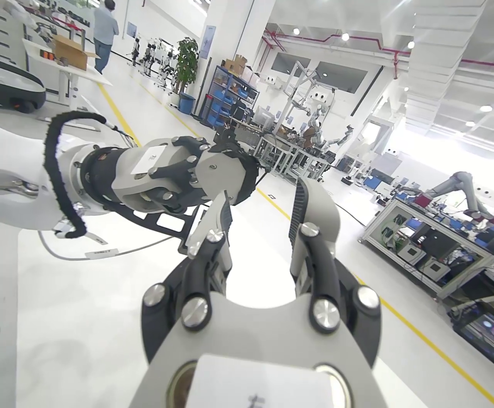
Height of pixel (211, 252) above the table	36 cm
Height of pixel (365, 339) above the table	38 cm
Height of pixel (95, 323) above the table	0 cm
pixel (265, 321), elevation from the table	37 cm
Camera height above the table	42 cm
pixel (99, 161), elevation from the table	32 cm
